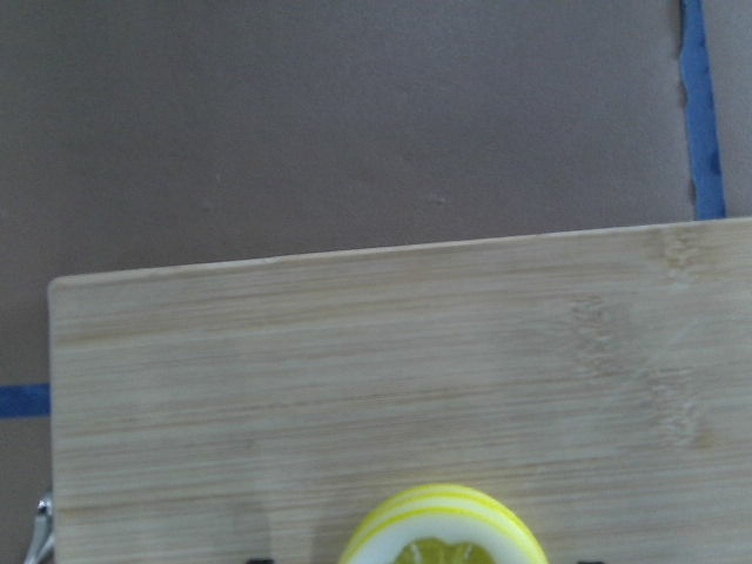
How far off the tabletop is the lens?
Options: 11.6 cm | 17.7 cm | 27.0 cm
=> 17.7 cm
